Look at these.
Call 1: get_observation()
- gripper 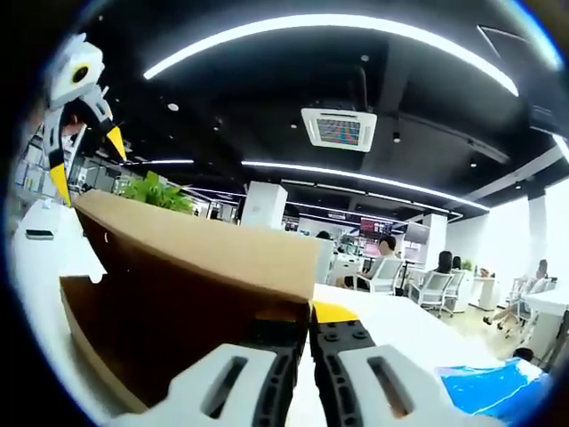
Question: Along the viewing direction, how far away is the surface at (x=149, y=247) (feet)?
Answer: 0.3 ft

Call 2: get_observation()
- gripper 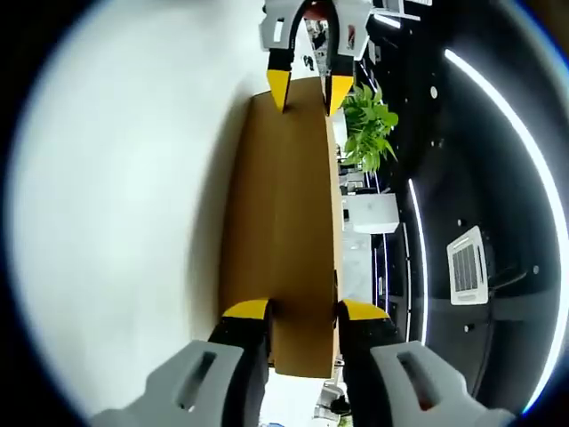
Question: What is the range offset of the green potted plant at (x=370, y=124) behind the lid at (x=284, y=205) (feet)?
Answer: 1.5 ft

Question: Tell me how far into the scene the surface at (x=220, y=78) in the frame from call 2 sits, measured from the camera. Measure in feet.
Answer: 0.4 ft

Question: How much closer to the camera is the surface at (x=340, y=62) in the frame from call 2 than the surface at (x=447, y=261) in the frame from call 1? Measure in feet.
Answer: 5.6 ft

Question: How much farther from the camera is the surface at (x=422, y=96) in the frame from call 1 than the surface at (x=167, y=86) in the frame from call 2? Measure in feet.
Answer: 4.8 ft

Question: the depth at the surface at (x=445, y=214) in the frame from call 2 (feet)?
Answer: 7.9 ft

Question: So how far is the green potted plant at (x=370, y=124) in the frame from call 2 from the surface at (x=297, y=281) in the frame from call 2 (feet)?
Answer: 2.2 ft

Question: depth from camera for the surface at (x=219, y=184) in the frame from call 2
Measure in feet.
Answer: 0.5 ft

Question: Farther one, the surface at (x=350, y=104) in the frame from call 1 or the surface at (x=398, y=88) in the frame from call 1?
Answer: the surface at (x=350, y=104) in the frame from call 1

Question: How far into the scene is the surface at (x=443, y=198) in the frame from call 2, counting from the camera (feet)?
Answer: 8.1 ft

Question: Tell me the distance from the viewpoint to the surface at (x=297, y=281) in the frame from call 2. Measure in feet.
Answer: 0.4 ft

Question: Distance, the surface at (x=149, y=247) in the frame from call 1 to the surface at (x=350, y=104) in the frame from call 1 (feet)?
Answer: 8.4 ft

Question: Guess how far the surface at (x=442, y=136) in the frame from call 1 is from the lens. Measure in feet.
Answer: 6.5 ft

